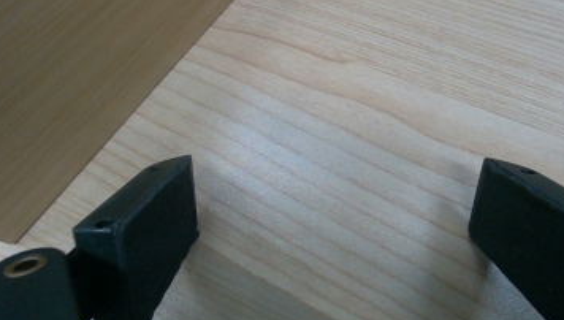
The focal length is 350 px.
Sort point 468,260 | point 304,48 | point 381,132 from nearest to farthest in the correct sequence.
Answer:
point 468,260
point 381,132
point 304,48

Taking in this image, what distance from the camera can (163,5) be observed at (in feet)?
0.430

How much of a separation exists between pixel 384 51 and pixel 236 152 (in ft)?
0.246

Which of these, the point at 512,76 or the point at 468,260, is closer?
the point at 468,260

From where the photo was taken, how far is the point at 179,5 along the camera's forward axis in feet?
0.449

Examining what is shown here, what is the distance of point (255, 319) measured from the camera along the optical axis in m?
0.099

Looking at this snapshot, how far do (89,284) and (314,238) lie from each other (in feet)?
0.209

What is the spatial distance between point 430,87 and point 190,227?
0.334ft

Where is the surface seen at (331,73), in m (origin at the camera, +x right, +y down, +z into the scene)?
(0.020, -0.035, 0.138)

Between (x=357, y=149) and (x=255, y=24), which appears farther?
(x=255, y=24)

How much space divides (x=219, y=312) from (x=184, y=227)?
3.0 cm

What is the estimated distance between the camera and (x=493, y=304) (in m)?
0.096

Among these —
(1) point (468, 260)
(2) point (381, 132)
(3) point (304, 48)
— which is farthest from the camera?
(3) point (304, 48)

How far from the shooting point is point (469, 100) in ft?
0.419

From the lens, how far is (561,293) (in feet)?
0.208

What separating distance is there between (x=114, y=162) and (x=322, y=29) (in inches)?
3.94

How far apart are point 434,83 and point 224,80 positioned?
0.084 metres

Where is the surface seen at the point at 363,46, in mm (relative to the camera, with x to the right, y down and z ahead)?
(35, -48, 144)

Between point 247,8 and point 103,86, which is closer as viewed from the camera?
point 103,86

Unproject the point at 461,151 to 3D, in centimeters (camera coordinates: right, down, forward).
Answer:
(6.4, -0.3, 11.8)

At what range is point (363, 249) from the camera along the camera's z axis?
0.106 metres

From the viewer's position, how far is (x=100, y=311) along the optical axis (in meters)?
0.064

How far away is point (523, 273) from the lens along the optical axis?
7.3 cm
